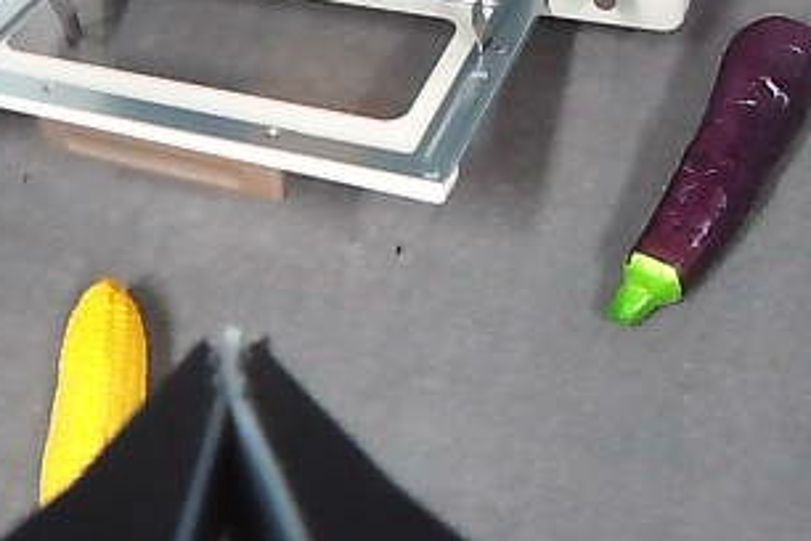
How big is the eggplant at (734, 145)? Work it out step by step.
Physical size ≈ 15.5 cm
Endpoints: (651, 312), (797, 20)
Size in the image = sqrt((797 - 651)^2 + (312 - 20)^2) = 326 px
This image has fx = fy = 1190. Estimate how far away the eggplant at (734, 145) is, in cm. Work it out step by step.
Distance from the camera = focal length * physical size / size in the image = 1190 * 15.5 / 326 = 56.6 cm
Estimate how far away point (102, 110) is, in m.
0.580
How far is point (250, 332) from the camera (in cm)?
58.1
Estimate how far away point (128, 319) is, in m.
0.568
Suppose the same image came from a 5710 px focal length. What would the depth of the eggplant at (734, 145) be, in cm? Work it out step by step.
Distance from the camera = focal length * physical size / size in the image = 5710 * 15.5 / 326 = 271.5 cm
